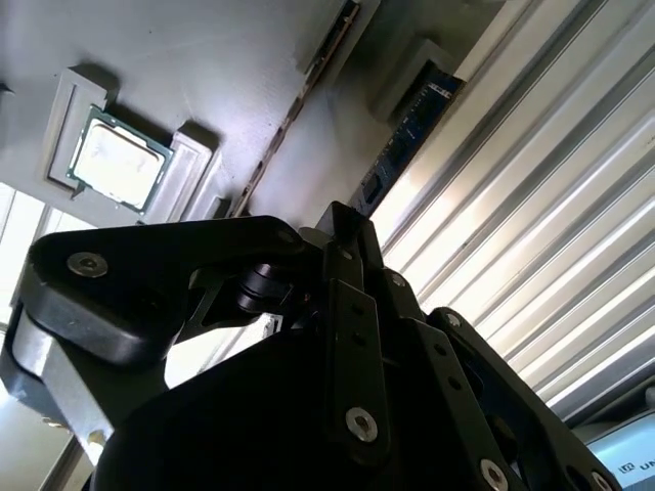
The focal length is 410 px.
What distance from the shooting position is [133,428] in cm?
5.7

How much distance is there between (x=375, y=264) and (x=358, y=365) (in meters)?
0.055

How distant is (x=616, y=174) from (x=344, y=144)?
0.457ft

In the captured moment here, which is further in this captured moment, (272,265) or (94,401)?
(272,265)

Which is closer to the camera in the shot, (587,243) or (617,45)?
(617,45)

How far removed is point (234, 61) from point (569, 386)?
0.293 m

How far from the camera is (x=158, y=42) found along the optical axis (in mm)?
164

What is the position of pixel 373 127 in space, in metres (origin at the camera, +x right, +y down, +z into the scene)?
(0.021, -0.053, 0.183)

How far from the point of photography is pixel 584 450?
8.5cm

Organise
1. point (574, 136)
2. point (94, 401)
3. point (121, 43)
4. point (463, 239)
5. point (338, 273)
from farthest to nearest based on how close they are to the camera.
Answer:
point (463, 239)
point (574, 136)
point (121, 43)
point (338, 273)
point (94, 401)

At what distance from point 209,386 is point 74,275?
0.099 feet

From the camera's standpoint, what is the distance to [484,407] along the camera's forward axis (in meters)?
0.097

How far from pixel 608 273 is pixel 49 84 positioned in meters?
0.301

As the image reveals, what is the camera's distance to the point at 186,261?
86 mm

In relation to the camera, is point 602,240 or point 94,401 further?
point 602,240

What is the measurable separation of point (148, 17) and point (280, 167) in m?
0.080

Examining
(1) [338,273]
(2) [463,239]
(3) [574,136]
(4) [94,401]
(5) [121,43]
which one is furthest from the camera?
(2) [463,239]

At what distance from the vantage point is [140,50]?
0.166 meters

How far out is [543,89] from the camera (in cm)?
18.2

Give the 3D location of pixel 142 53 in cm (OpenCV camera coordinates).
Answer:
(-7.6, -7.9, 16.6)

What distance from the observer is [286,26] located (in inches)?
6.39

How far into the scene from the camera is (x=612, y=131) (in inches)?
7.55

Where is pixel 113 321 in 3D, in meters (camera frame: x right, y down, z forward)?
(-0.035, 0.013, 0.067)
